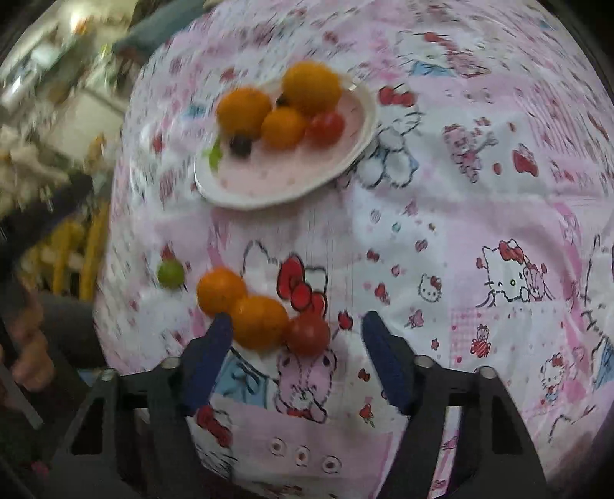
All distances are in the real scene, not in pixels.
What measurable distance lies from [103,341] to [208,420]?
0.220 m

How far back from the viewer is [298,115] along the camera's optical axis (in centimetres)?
20.0

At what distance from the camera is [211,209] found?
0.226m

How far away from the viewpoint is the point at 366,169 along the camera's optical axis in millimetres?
175

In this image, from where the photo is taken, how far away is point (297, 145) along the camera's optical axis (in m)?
0.217

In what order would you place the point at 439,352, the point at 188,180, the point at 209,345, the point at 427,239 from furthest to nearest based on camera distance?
the point at 188,180, the point at 427,239, the point at 439,352, the point at 209,345

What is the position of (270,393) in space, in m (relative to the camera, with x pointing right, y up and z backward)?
(-0.020, -0.103, -0.154)

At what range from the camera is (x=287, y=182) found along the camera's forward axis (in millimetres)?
206

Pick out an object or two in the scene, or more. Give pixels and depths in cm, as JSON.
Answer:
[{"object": "red tomato", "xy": [308, 333], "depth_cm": 14.9}, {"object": "green grape", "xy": [171, 273], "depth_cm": 20.9}]

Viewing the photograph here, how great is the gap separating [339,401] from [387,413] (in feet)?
0.112

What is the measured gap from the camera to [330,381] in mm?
144

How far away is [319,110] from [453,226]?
0.161 metres

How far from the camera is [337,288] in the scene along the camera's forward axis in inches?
6.58

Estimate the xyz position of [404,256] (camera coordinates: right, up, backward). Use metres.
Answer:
(0.074, -0.001, -0.152)

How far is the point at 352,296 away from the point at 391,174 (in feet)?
0.318

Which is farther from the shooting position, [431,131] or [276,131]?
[276,131]

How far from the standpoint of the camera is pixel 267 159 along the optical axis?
227 mm

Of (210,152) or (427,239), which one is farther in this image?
(210,152)
